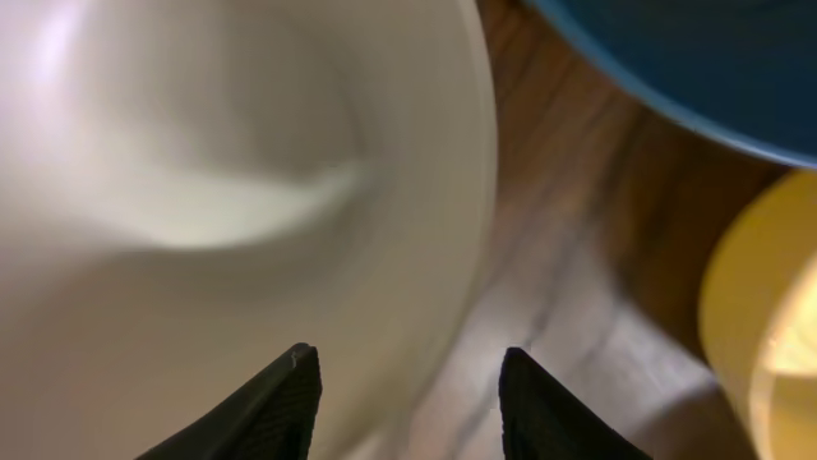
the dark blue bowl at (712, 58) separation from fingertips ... 117 mm
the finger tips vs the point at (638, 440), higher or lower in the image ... higher
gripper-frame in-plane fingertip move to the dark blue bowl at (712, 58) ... right: 83 mm, up: 67 mm
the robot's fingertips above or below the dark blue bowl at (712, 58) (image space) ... below
